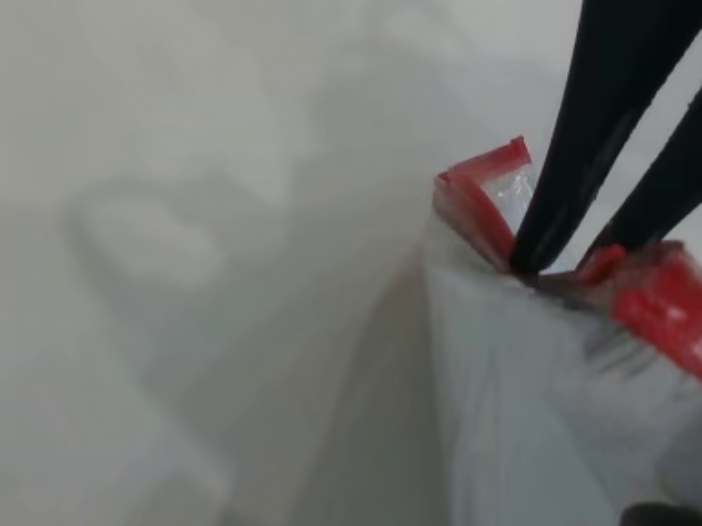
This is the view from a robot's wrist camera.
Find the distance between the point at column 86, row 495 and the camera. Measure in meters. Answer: 0.276
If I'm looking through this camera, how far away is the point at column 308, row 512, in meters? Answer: 0.300
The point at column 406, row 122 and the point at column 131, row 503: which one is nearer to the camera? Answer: point at column 131, row 503
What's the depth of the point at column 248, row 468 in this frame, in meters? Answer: 0.300
